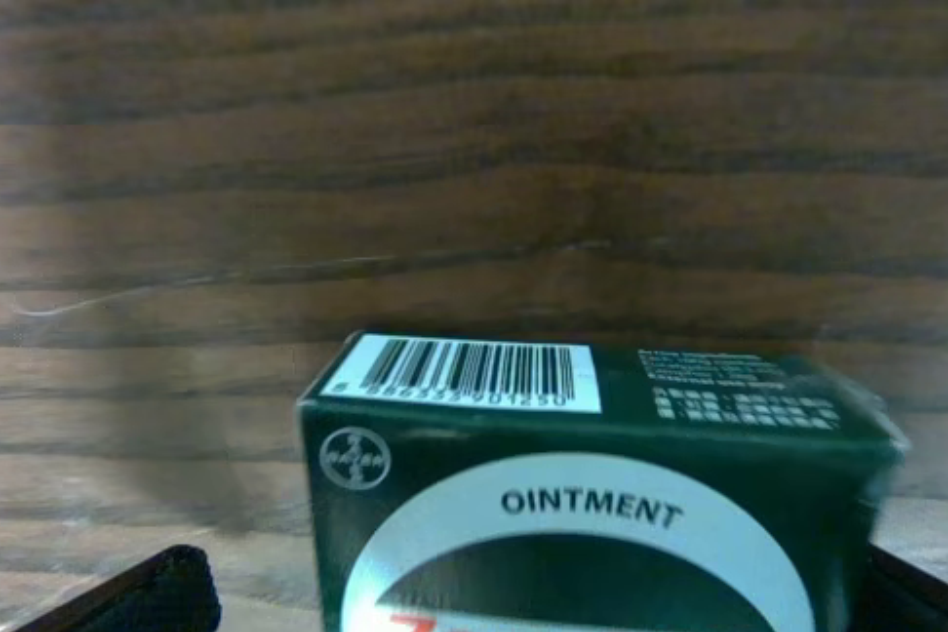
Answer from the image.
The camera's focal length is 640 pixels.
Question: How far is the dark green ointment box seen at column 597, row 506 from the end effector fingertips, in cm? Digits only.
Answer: 3.7

